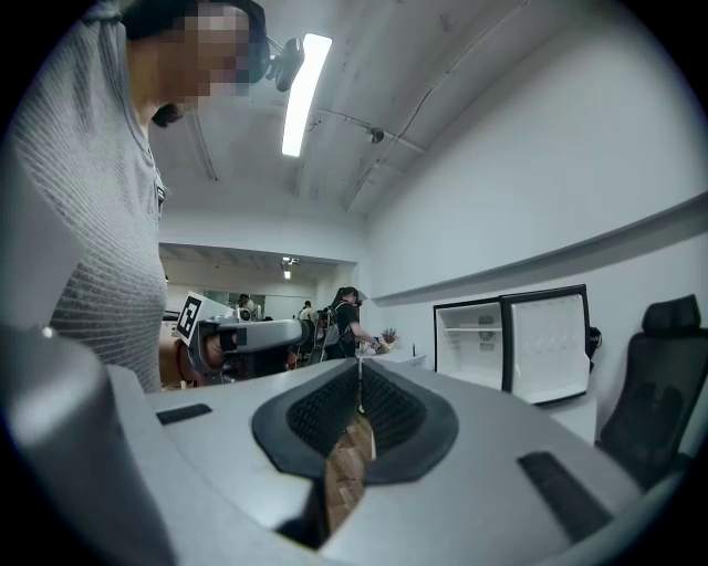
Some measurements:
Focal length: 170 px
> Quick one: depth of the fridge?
0.49 m.
